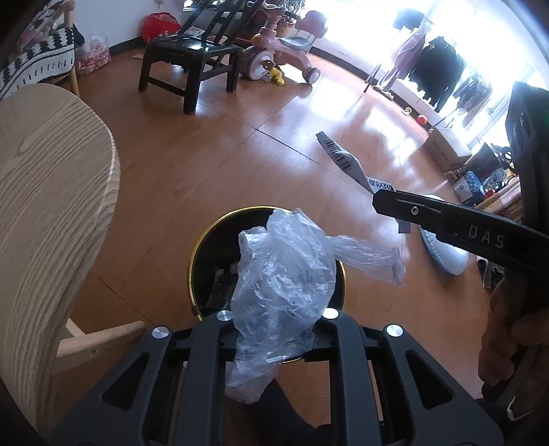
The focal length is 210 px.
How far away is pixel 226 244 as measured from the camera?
402 mm

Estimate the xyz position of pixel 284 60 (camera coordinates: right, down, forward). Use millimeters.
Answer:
(72, -1272, 1299)

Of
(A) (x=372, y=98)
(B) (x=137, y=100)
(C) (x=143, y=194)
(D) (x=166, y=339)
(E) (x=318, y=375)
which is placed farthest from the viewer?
(A) (x=372, y=98)

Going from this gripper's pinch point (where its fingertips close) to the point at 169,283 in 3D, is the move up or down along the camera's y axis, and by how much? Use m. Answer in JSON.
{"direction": "down", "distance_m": 0.119}

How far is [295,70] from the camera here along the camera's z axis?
1.48m

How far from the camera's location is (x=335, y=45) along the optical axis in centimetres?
203.5

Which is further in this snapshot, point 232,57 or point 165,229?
point 232,57

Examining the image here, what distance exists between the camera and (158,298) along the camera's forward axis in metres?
0.44

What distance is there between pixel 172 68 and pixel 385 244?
158.6 cm

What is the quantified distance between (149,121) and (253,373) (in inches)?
37.08

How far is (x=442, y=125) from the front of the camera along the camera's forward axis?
202.5cm

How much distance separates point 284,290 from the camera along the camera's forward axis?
3.08 inches

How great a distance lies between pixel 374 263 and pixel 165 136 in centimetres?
82.4

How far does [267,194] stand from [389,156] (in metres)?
0.99

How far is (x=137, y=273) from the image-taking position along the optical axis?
44.5 centimetres

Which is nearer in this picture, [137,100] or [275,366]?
[275,366]

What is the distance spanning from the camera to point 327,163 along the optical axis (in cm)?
89.4

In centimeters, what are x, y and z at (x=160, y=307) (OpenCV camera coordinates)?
(-28.0, 20.7, 42.9)

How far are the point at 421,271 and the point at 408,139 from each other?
1412mm

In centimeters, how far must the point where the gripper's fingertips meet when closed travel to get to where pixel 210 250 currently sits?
24.5

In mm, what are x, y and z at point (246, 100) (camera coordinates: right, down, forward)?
(-148, -630, 955)

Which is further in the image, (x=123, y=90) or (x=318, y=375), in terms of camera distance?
(x=123, y=90)

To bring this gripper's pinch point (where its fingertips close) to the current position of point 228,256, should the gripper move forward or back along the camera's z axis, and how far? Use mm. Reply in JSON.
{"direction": "forward", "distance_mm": 335}

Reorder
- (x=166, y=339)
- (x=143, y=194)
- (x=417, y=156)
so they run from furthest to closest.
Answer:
(x=417, y=156) > (x=143, y=194) > (x=166, y=339)

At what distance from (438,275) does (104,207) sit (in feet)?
4.04

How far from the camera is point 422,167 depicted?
1.38 m

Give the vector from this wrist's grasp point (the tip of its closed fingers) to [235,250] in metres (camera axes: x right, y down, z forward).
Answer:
(-0.087, 0.028, 0.330)
